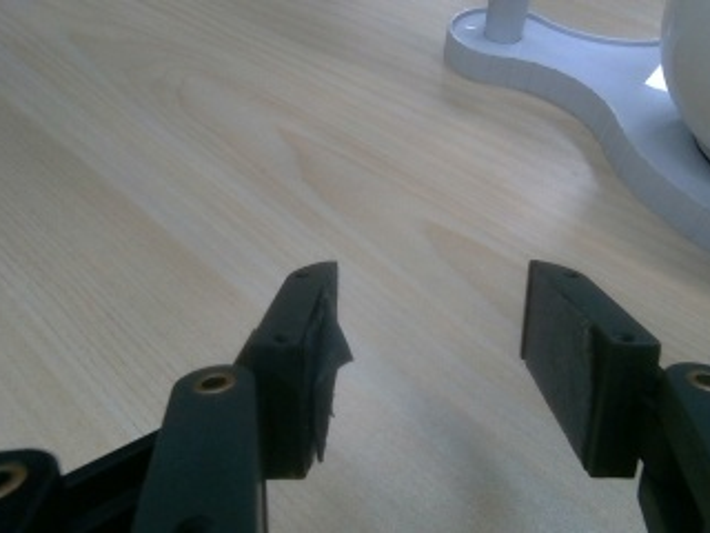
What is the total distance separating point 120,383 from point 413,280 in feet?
0.306

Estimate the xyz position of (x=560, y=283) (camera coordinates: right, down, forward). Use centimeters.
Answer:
(3.8, 0.3, 8.7)

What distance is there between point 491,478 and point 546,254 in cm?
8.2

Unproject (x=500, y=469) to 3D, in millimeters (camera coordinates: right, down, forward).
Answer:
(37, 52, 121)

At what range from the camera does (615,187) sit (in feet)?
0.614

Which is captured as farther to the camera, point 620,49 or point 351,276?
point 620,49

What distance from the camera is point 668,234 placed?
171 mm

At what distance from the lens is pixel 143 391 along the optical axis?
0.461ft

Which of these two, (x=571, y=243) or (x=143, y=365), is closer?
(x=143, y=365)

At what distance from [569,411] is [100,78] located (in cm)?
26.5

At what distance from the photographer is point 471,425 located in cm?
12.9

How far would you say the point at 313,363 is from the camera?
0.249 ft

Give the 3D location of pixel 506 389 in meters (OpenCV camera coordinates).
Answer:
(0.043, 0.035, 0.135)

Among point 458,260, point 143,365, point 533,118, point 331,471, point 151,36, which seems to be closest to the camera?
point 331,471

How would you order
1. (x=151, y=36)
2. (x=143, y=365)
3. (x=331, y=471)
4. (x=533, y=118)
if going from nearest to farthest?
(x=331, y=471)
(x=143, y=365)
(x=533, y=118)
(x=151, y=36)

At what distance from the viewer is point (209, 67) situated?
256 mm

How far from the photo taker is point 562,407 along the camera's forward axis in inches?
3.29

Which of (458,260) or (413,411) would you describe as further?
(458,260)

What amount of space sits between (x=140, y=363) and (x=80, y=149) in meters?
0.117

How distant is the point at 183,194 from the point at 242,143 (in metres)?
0.037

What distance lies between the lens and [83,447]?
0.131m

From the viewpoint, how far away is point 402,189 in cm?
19.1

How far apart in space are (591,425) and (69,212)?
0.626ft
